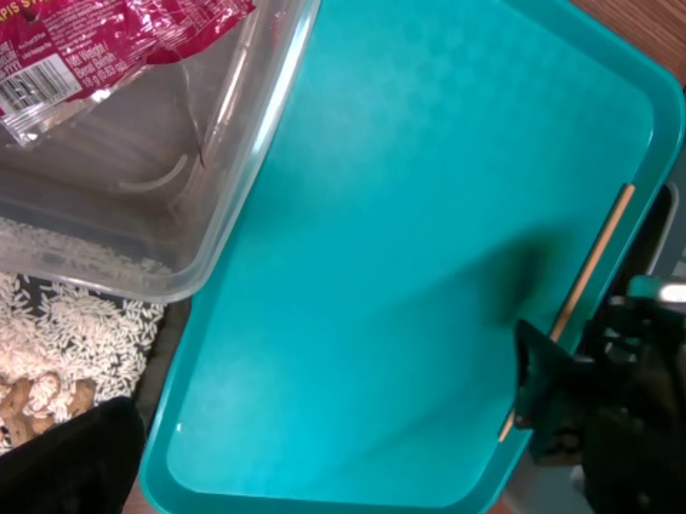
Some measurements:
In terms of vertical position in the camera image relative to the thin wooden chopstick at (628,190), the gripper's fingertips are further down.
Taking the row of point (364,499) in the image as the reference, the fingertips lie above it.
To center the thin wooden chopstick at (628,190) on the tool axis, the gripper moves 8.2 inches right and 1.5 inches down.
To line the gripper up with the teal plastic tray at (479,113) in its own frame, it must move 0.9 inches up.
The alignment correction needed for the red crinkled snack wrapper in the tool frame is 5.7 inches left and 2.6 inches up.
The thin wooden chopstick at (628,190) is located 13.8 inches from the end effector's fingertips.
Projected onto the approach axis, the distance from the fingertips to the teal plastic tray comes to 9.8 inches.
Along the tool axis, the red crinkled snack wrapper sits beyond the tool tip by 5.7 inches.
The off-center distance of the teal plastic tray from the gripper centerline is 3.0 inches right.
